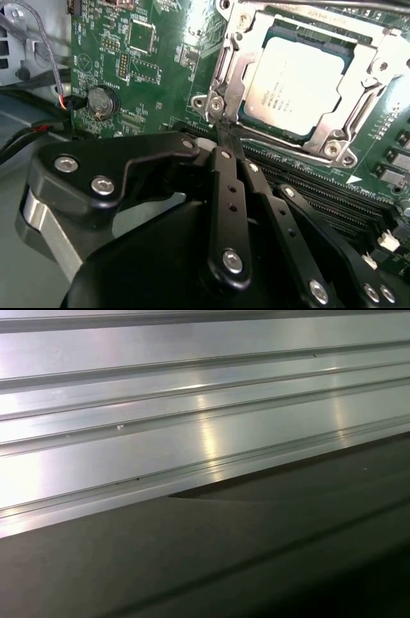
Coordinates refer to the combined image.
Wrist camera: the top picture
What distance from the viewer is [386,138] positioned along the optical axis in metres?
0.133

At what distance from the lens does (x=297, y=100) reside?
13.2cm

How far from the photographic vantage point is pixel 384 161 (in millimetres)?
138

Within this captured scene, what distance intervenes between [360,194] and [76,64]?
203mm

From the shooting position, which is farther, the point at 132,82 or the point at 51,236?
the point at 132,82

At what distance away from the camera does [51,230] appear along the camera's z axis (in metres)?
0.070

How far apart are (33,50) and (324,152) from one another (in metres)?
0.219

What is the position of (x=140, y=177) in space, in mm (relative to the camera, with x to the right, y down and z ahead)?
(-25, 10, 98)

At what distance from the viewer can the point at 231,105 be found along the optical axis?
145mm

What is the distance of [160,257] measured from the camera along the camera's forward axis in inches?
2.60

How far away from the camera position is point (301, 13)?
0.393 feet

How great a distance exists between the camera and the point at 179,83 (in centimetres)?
15.7

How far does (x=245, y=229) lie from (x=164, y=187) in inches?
1.87

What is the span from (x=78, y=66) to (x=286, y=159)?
0.152m

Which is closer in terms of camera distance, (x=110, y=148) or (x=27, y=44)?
(x=110, y=148)

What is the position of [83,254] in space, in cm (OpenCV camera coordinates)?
(-3.1, 2.6, 6.4)
